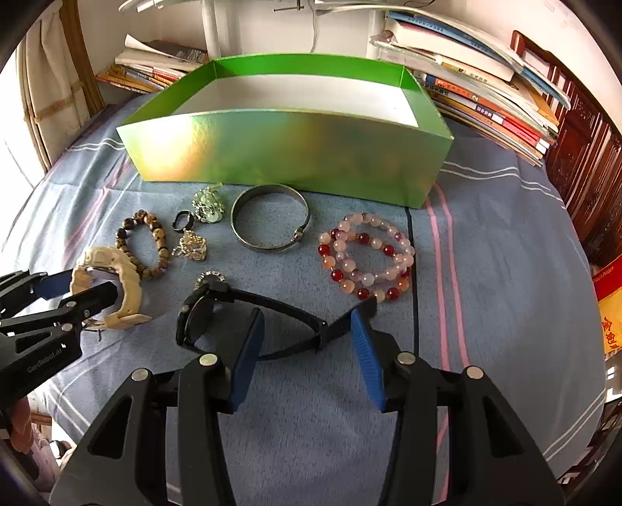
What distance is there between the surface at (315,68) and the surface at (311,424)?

The distance is about 36.6 cm.

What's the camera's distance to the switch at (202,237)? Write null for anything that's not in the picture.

null

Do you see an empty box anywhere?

yep

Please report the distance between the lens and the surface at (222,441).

9.6 cm, roughly.

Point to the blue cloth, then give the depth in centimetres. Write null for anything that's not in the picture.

(486,241), 16.6 cm

